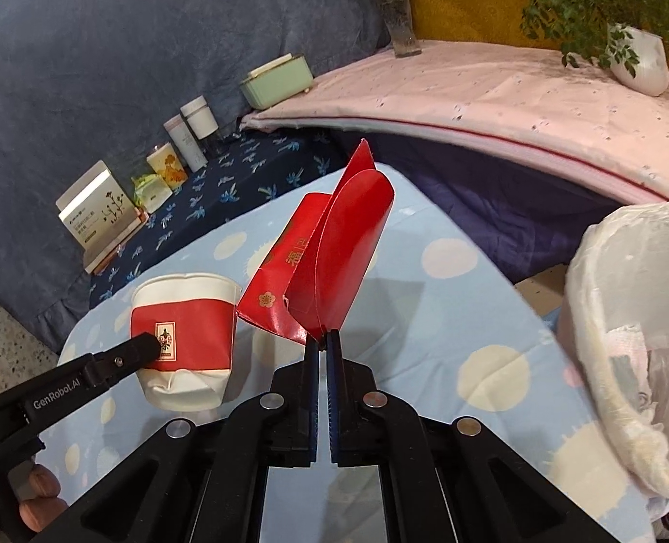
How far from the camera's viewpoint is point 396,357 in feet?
0.63

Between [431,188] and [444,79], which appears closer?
[444,79]

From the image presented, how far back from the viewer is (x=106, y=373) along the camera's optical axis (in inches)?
4.48

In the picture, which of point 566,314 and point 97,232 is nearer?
point 566,314

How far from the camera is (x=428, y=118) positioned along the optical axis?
0.35 meters

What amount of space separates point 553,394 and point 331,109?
1.799 ft

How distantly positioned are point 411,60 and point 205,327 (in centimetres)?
89.8

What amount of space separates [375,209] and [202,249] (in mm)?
320

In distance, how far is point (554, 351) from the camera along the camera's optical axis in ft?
0.49

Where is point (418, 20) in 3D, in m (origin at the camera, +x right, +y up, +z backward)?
(0.320, 0.915, -0.775)

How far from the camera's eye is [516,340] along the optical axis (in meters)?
0.17

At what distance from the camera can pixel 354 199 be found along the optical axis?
128 mm

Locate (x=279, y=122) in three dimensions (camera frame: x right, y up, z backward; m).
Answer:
(-0.133, 0.365, -0.662)

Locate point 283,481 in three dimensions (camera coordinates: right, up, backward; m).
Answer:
(-0.031, -0.133, -0.154)

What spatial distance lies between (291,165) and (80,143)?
65.3 cm

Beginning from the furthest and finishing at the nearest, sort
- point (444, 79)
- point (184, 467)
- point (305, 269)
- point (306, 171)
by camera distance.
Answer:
point (306, 171), point (444, 79), point (305, 269), point (184, 467)

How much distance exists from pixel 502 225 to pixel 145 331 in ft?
2.06

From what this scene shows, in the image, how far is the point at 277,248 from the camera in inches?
6.21

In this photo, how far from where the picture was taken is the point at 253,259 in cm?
32.7

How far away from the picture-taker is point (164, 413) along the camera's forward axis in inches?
8.62

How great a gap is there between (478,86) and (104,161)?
96.9cm

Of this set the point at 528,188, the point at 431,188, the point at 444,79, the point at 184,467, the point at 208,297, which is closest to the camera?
the point at 184,467

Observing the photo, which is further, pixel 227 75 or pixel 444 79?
pixel 227 75
